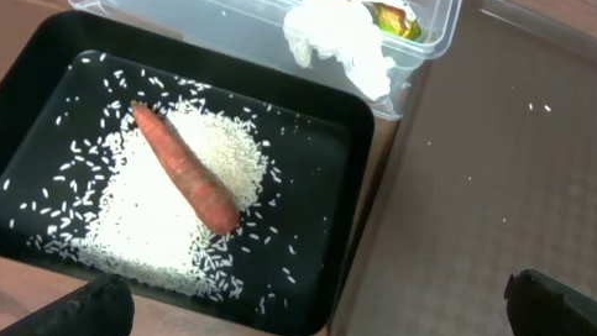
> Which one is more in the foreground, the surface at <579, 157> or the surface at <32, 168>?
surface at <32, 168>
> Give me the depth of the surface at <567, 171>. (in cm) Leave out the unit.
36.4
> Need depth of the surface at <307, 272> from the camera. (in cm) Leave out the unit.
31.1
> How far from the camera would you say the surface at <396, 100> is? (in cm) Leave out the unit.
36.6
> How far back from the lens is the surface at <527, 255>? (in cm) Leave out the unit.
33.3
